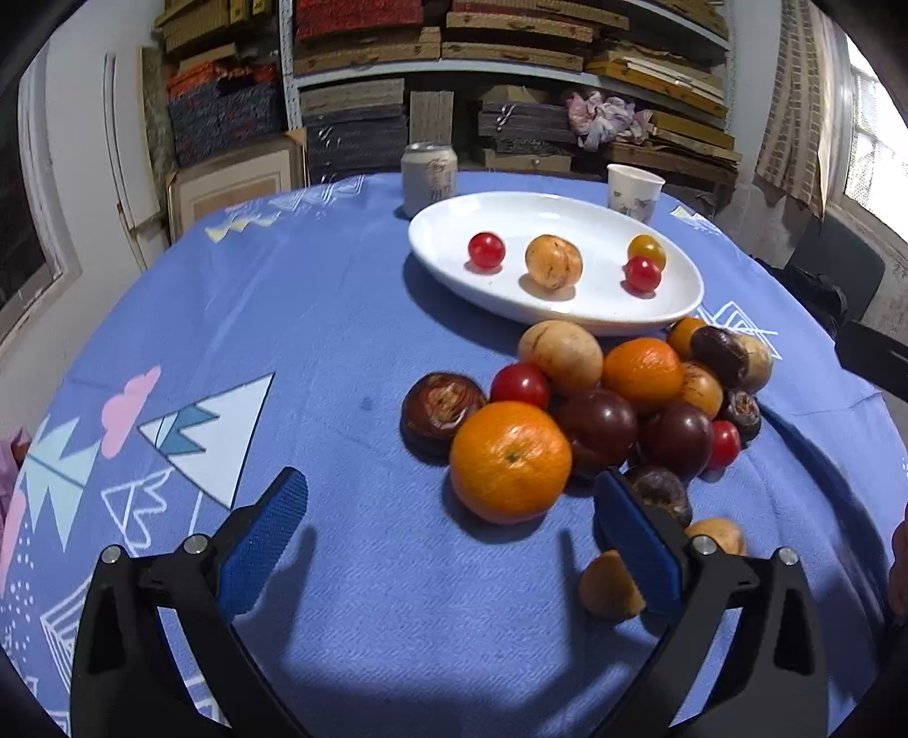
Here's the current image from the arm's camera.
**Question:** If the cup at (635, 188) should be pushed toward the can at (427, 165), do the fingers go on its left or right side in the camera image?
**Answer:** right

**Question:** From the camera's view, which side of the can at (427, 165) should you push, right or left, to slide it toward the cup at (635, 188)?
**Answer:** left

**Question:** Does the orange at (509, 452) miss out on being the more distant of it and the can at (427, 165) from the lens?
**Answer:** yes

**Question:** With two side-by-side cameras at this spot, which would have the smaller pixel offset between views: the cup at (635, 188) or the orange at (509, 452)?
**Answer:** the cup

